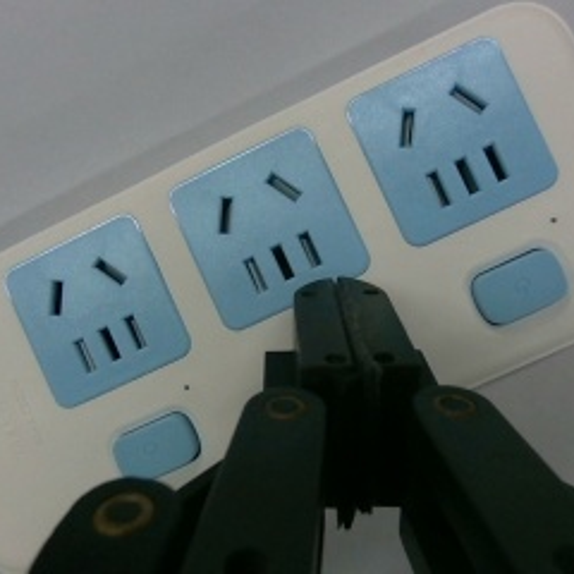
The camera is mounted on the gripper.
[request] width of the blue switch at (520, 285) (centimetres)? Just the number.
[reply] 1.2
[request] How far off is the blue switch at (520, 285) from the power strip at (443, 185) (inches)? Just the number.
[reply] 1.0
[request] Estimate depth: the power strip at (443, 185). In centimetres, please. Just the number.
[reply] 10.7
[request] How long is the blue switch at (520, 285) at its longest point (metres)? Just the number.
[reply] 0.018
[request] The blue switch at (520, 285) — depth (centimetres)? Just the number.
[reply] 10.5
